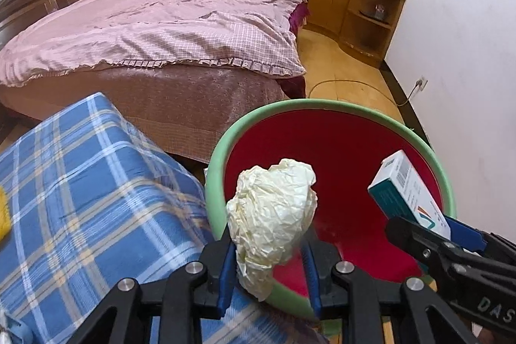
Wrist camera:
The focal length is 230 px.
If the robot picked up the crumpled cream paper wad and carried it over to the bin @ (216,156), would it move up or down in the image? Answer: Up.
Is the crumpled cream paper wad closer to the camera than the bin @ (216,156)? Answer closer if so, farther if not. Answer: Closer.
Is the crumpled cream paper wad narrower than a width of 6 cm? Answer: Yes.
Moving the crumpled cream paper wad horizontally to reach the blue plaid cloth @ (87,186): right or left? Answer: Left.
Which horizontal direction does the bin @ (216,156) take toward the blue plaid cloth @ (87,186) in this image, right or left? Answer: Left.
What depth direction, closer to the camera or farther from it, takes the blue plaid cloth @ (87,186) to the crumpled cream paper wad? Answer: Closer.
